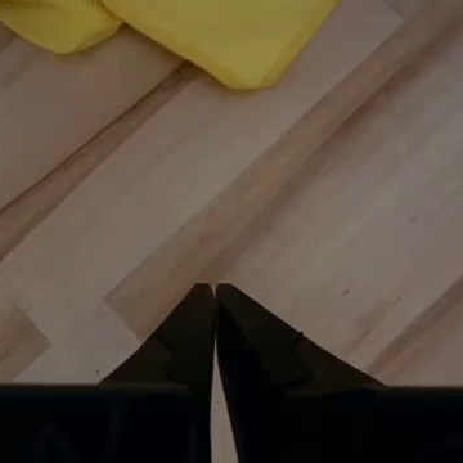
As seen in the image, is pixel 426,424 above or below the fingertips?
Below.
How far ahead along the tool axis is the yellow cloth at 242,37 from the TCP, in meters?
Around 0.083 m.
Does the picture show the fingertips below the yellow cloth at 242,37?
Yes.
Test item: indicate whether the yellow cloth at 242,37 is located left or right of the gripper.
Right.
